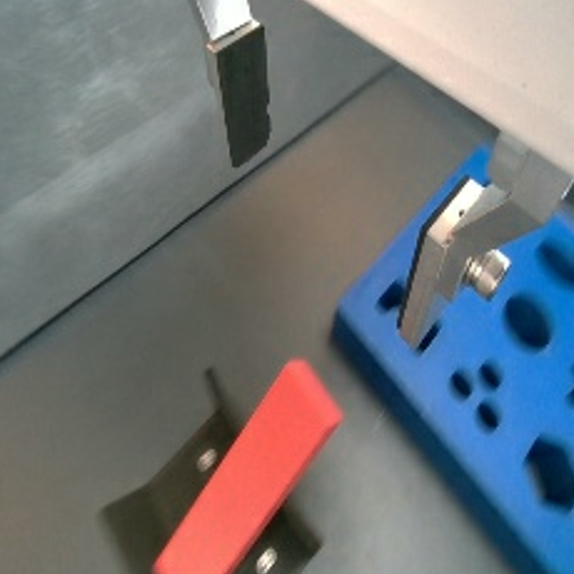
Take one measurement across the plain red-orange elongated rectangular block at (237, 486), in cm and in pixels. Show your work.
Physical span ~ 4.5 cm
Endpoints: (214, 471), (273, 510)
Span in pixels = sqrt((273 - 214)**2 + (510 - 471)**2) = 71 px
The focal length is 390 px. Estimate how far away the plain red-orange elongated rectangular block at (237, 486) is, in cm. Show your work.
Distance from the camera = focal length * physical span / span in pixels = 390 * 4.5 / 71 = 24.7 cm
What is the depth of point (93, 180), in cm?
36.5
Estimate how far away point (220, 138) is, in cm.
42.3
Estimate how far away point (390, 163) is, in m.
0.47
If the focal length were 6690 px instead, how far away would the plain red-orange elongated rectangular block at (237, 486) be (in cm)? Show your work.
Distance from the camera = focal length * physical span / span in pixels = 6690 * 4.5 / 71 = 424.0 cm
